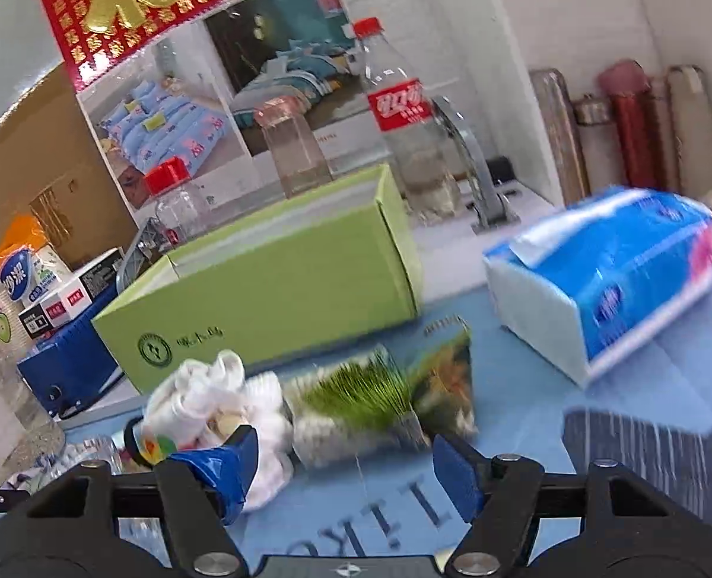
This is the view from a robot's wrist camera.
* **3D distance between the green box located at 265,301 and the tissue pack located at 611,280:** 23 centimetres.
* **the point at 348,463 camera distance:** 24 centimetres.
* **the grass-print packet located at 380,406 z distance from camera:** 22 centimetres.
* **depth reading for the green box located at 265,301:** 32 centimetres.
* **the grass-print packet located at 380,406 ↔ the point at 275,503 distance:** 8 centimetres.
* **camera-to-point at 551,331 distance:** 23 centimetres.
* **closer to viewer the point at 459,463 vs the tissue pack located at 611,280:** The point at 459,463.
* **the point at 352,409 range from camera:** 23 centimetres.
